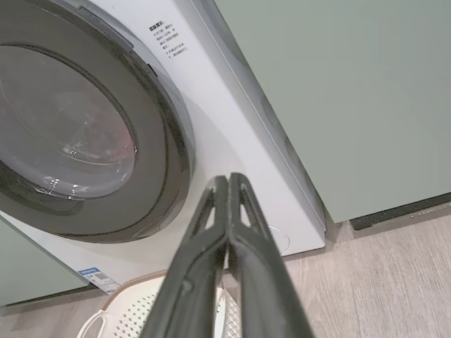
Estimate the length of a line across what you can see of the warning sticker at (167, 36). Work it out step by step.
Actual size ≈ 4.7 cm
Edges: (158, 22), (178, 54)
Apparent size = √((178 - 158)² + (54 - 22)²) = 38 px
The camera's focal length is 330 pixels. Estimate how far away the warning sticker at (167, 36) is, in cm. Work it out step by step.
Distance = focal length · actual size / apparent size = 330 · 4.7 / 38 = 40.8 cm
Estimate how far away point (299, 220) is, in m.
0.606
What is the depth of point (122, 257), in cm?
74.5
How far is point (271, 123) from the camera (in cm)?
51.7
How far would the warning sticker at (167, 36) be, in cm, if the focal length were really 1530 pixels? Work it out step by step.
Distance = focal length · actual size / apparent size = 1530 · 4.7 / 38 = 189.2 cm
